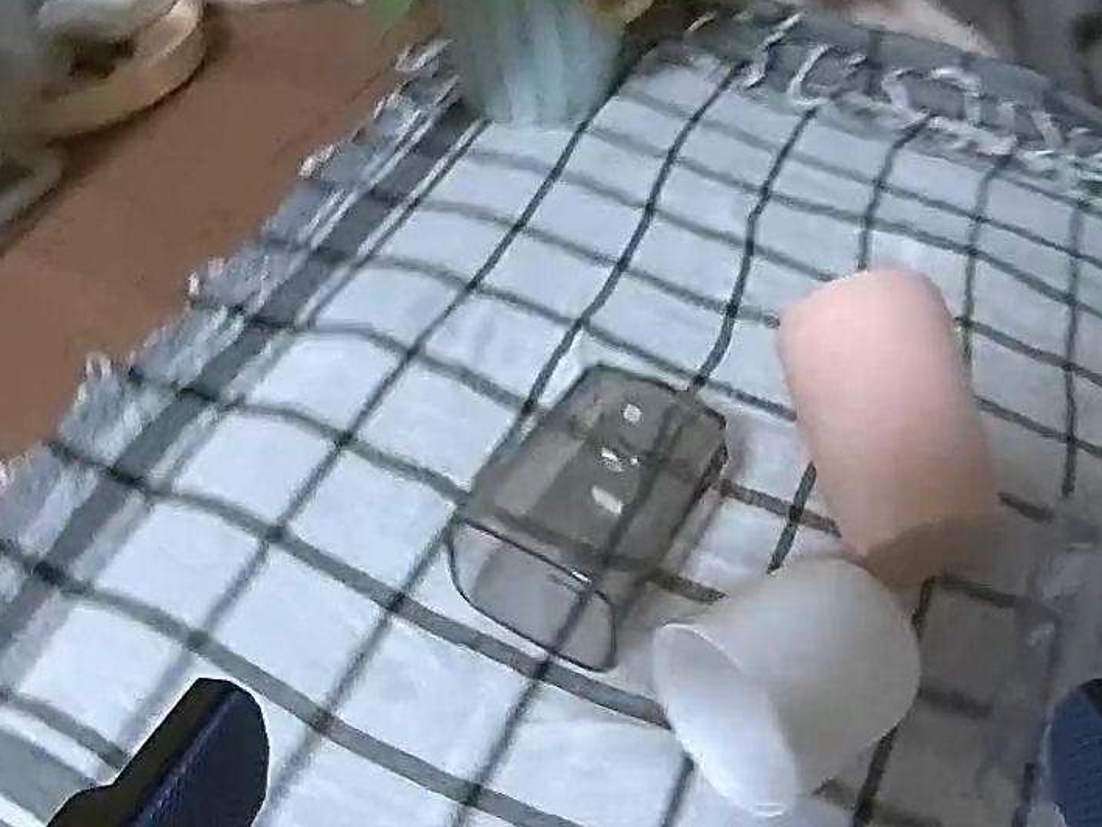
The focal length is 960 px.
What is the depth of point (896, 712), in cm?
28.3
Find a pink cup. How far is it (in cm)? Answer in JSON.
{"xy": [888, 418], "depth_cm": 33.9}
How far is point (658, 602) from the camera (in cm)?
34.6
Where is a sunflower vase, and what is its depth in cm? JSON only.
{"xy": [538, 30], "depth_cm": 50.2}
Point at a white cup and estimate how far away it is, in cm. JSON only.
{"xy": [795, 683], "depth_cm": 26.1}
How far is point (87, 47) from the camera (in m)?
0.538
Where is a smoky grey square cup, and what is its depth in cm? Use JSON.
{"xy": [592, 512], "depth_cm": 36.5}
